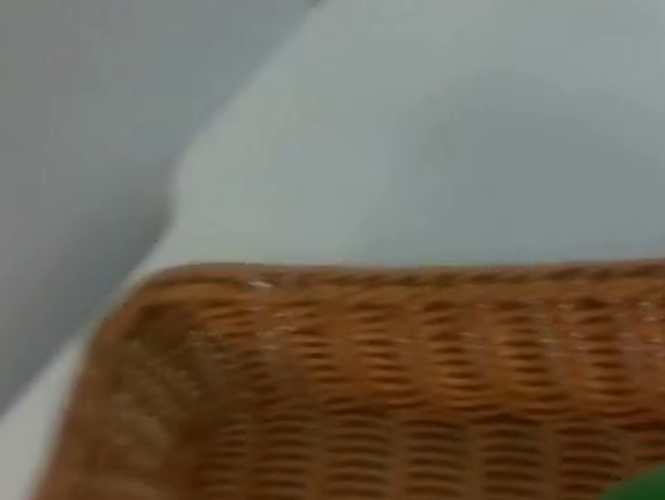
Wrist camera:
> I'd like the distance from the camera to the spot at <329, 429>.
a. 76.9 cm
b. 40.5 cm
b. 40.5 cm
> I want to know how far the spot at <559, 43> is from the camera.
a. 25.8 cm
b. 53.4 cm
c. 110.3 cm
b. 53.4 cm
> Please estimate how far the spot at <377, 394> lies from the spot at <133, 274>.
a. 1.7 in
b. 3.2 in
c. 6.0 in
c. 6.0 in
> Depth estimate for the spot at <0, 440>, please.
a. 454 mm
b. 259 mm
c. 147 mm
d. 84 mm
a. 454 mm
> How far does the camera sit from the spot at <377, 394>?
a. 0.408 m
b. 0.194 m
a. 0.408 m
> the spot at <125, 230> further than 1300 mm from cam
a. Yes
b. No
b. No
